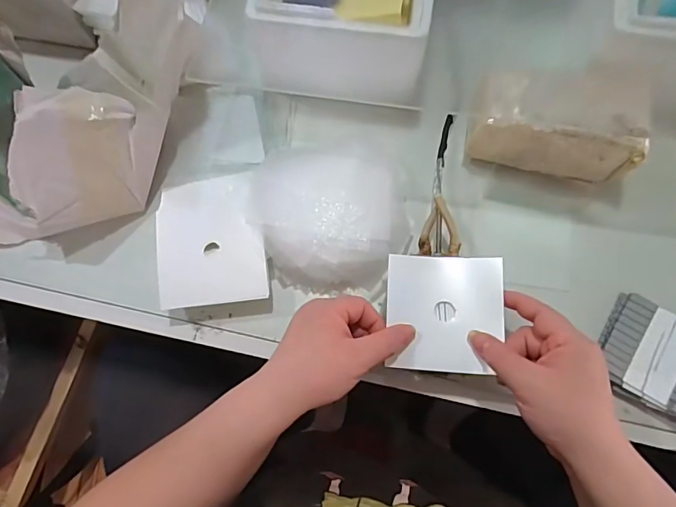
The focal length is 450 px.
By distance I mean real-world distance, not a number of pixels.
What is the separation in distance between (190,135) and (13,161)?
0.163m

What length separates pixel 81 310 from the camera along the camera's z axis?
1.445 feet

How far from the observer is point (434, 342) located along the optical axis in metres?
0.375

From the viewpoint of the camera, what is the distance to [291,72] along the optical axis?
1.646 ft

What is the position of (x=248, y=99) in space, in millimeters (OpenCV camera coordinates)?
(-97, -168, 493)

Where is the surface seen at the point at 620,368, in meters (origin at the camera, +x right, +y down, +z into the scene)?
(0.241, 0.098, 0.391)

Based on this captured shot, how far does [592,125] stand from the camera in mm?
397

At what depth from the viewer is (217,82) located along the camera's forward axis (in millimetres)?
492

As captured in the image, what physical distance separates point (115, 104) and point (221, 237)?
0.528ft

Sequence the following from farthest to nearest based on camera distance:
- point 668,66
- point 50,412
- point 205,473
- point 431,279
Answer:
point 50,412 → point 668,66 → point 431,279 → point 205,473

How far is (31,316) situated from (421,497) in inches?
19.31

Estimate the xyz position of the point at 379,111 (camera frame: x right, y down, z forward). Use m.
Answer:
(0.046, -0.156, 0.500)

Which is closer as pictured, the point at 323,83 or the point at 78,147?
the point at 78,147

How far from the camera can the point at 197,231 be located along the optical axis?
1.380 ft

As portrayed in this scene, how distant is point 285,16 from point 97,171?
225mm

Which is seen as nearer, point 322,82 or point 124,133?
point 124,133

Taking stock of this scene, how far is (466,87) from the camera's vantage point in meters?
0.488

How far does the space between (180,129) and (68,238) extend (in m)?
0.161

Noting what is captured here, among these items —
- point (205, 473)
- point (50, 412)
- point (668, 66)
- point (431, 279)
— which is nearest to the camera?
point (205, 473)

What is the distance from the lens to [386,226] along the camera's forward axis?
16.01 inches

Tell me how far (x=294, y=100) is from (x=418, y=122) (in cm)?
13.8

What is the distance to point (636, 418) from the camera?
0.394m

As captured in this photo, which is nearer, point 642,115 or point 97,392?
point 642,115
